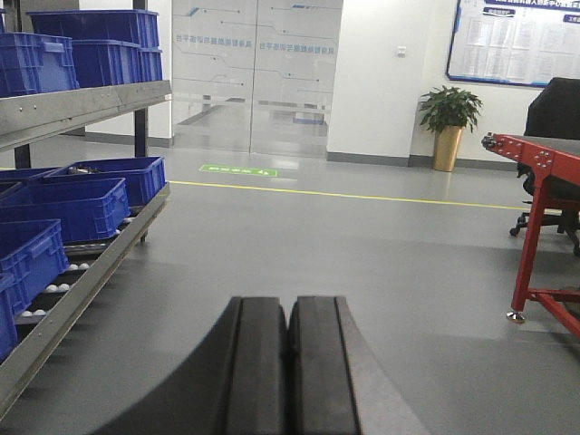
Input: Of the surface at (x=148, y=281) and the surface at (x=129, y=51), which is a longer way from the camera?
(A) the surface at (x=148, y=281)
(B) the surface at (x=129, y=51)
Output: (A) the surface at (x=148, y=281)
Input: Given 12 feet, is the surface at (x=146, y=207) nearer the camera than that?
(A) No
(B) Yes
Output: (B) Yes
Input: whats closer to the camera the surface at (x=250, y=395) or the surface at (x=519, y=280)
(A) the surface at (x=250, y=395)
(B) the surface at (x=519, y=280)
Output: (A) the surface at (x=250, y=395)
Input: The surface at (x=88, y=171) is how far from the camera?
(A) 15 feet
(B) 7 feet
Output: (B) 7 feet
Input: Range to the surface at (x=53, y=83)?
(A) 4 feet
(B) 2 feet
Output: (A) 4 feet
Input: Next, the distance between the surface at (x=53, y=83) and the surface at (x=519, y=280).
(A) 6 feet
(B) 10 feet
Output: (A) 6 feet
